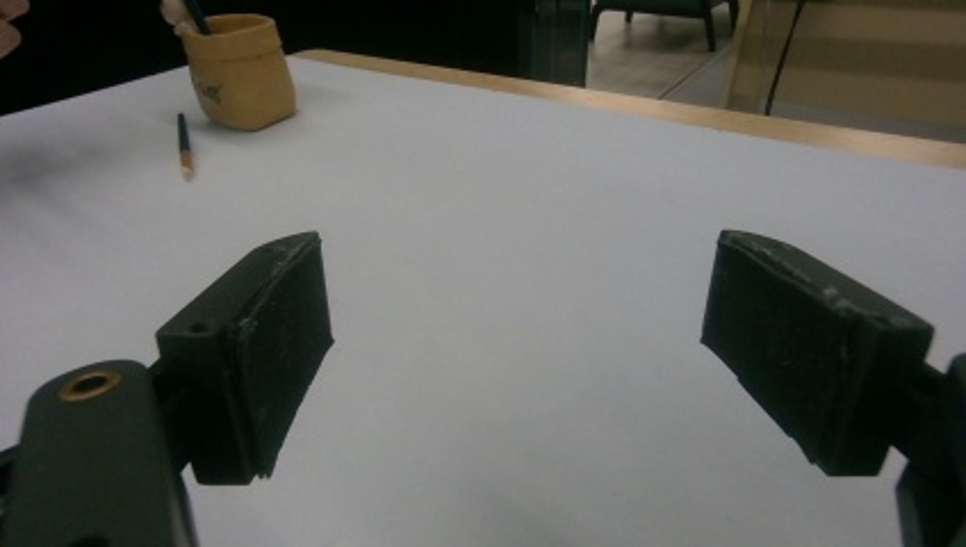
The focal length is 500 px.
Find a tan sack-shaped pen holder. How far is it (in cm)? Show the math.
Position in the image: (235, 58)
Edge pixels: (195, 84), (282, 59)
Size in pixels = sqrt((282 - 195)^2 + (84 - 59)^2) = 91 px
Physical size: about 7.4 cm
Distance from the camera = focal length * physical size / size in pixels = 500 * 7.4 / 91 = 40.7 cm
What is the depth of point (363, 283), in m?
0.246
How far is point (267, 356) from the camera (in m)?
0.076
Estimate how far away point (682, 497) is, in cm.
15.1
